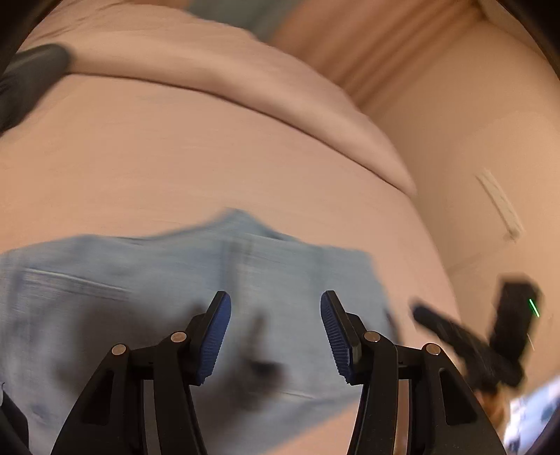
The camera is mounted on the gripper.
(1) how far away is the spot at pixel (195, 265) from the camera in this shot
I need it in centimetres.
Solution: That's 16.9cm.
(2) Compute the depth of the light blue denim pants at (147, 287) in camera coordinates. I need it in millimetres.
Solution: It's about 135mm away.
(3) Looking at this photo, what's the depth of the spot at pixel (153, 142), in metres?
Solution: About 0.224m.
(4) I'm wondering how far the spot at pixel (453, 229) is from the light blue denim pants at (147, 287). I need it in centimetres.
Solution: I'd say 118.1cm.
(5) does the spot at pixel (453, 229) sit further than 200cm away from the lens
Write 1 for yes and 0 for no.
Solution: 0
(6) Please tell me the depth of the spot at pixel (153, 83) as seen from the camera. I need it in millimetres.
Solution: Close to 286mm.
